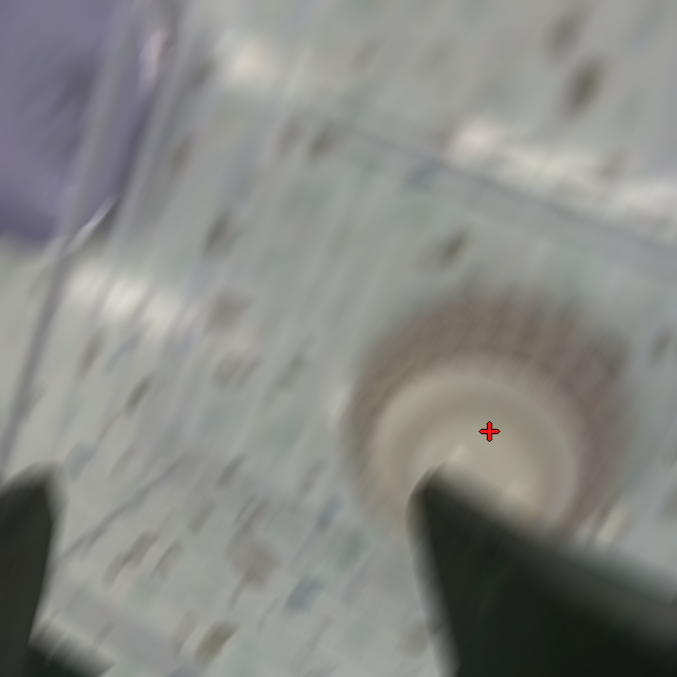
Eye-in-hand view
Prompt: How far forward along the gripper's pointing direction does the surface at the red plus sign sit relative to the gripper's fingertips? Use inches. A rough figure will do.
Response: 3in.

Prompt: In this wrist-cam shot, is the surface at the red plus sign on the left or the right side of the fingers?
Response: Right.

